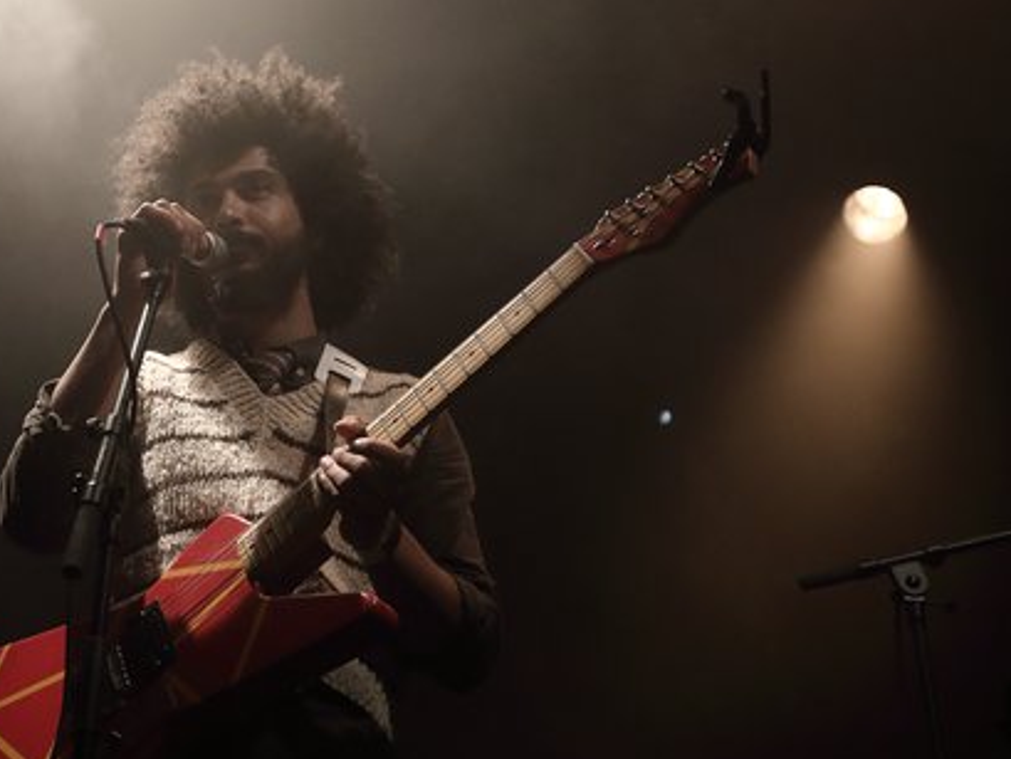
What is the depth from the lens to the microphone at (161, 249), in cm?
207.2
